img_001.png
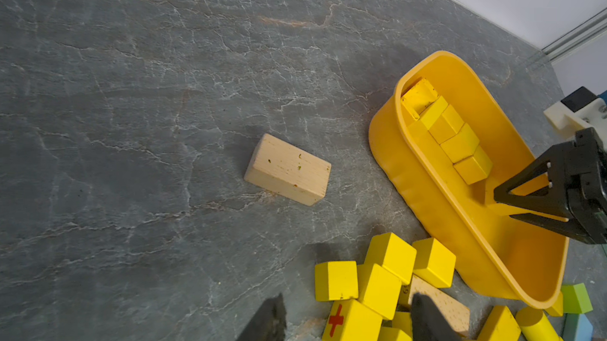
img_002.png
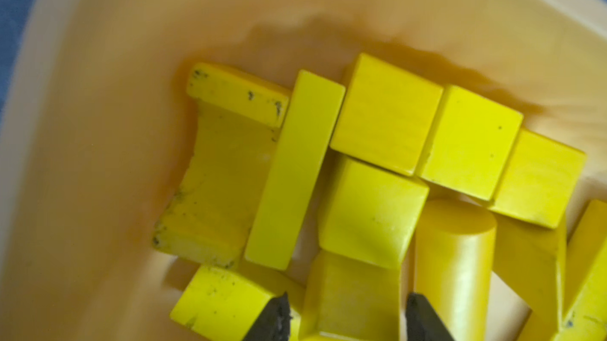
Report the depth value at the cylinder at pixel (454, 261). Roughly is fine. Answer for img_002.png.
About 4 in.
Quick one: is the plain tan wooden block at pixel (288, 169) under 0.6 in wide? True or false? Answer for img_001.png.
False.
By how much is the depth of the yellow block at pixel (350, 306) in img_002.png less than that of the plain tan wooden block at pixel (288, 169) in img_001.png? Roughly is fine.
5 in.
